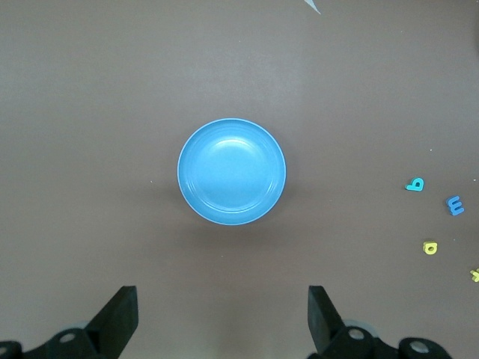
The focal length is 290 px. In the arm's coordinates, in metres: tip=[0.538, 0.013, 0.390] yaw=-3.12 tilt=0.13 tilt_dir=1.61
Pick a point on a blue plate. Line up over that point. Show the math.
Blue plate: pixel (232, 164)
Where the gripper would land: (235, 170)
Offset right in the picture: about -0.006 m
Offset up in the picture: about 0.011 m
Picture right, in the arm's axes = (cos(yaw), sin(yaw)) = (cos(-3.12), sin(-3.12)) = (-1.000, -0.022)
Picture up, in the arm's axes = (-sin(yaw), cos(yaw)) = (0.022, -1.000)
Move = offset right * picture right + offset up * picture up = -0.006 * (-1.000, -0.022) + 0.011 * (0.022, -1.000) = (0.006, -0.011) m
Goal = tip + move = (0.538, 0.013) + (0.006, -0.011) = (0.544, 0.002) m
Distance to move = sqrt(0.006^2 + (-0.011)^2) = 0.013 m
Lined up to begin with (within 0.02 m)? 0.013 < 0.02, so yes
